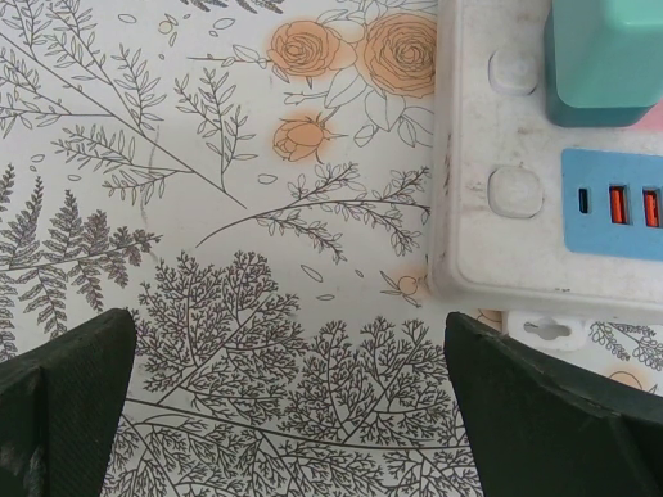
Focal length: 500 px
Using column numbers that increase to the right, is the column of the smooth plastic plug at pixel (628, 27) the bigger number compared with the scuffed white plastic power strip at pixel (506, 251)?
=> yes
When a scanner sweeps this picture from top to bottom, does it reach the smooth plastic plug at pixel (628, 27) later than the scuffed white plastic power strip at pixel (506, 251)?
=> no
If the image were flipped so that left becomes right, which side of the scuffed white plastic power strip at pixel (506, 251) would the smooth plastic plug at pixel (628, 27) be on, left or right?
=> left
